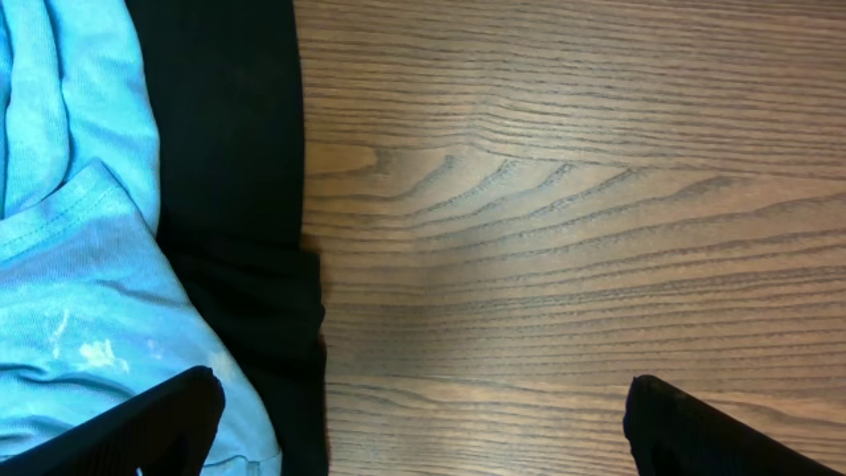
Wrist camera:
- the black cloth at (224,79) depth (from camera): 8.1 in
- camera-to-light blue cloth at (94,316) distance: 7.7 in
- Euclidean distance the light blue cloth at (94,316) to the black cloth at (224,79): 5.0 in
